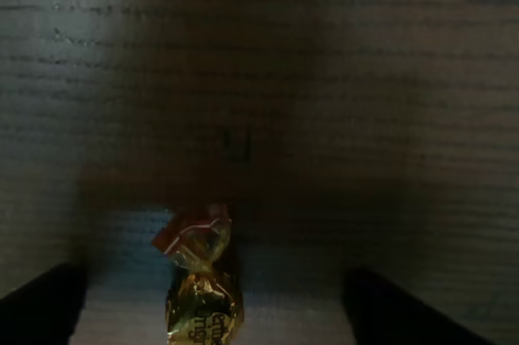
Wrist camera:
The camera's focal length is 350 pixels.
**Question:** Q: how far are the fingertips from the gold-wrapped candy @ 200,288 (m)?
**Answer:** 0.019m.

